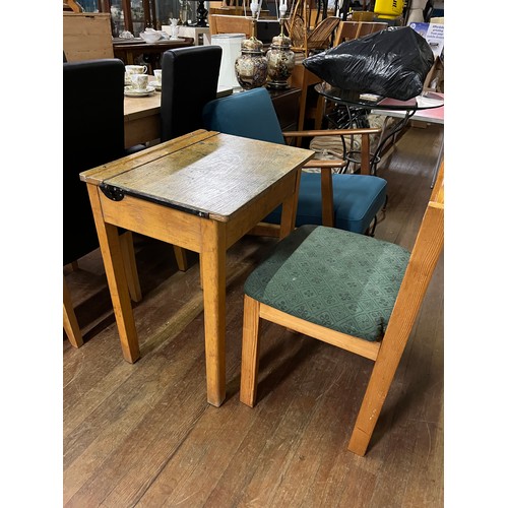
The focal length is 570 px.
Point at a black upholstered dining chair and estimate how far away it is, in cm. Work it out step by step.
Location: (90, 152)
Edges: (78, 345), (94, 61)
Size in pixels = sqrt((94 - 78)**2 + (345 - 61)**2) = 284 px
Real size ~ 93.2 cm
Distance from the camera = focal length * real size / size in pixels = 570 * 93.2 / 284 = 187.1 cm
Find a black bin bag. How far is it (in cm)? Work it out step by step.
Location: (377, 64)
Edges: (306, 67), (433, 60)
Size in pixels = sqrt((433 - 306)**2 + (67 - 60)**2) = 127 px
Real size ~ 60.2 cm
Distance from the camera = focal length * real size / size in pixels = 570 * 60.2 / 127 = 270.2 cm
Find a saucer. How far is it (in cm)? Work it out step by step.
Location: (138, 92)
Edges: (124, 91), (154, 90)
Size in pixels = sqrt((154 - 124)**2 + (91 - 90)**2) = 30 px
Real size ~ 12.3 cm
Distance from the camera = focal length * real size / size in pixels = 570 * 12.3 / 30 = 233.7 cm
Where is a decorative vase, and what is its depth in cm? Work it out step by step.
Location: (279, 62)
Edges: (277, 88), (281, 34)
Size in pixels = sqrt((281 - 277)**2 + (88 - 34)**2) = 54 px
Real size ~ 27.3 cm
Distance from the camera = focal length * real size / size in pixels = 570 * 27.3 / 54 = 288.2 cm
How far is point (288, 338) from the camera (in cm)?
217.7
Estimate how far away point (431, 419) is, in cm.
190.7
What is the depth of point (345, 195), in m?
2.32
